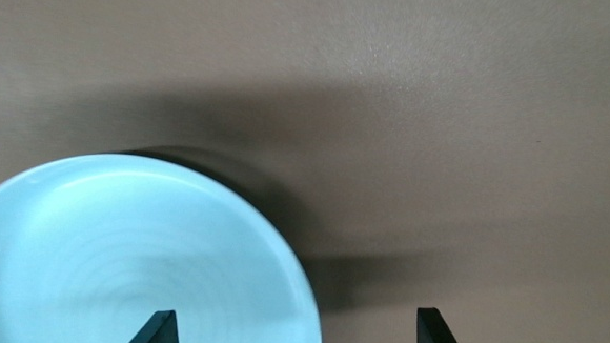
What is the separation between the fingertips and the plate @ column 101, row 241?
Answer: I estimate 11.0cm.
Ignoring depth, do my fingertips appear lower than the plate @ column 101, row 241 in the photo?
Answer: Yes.
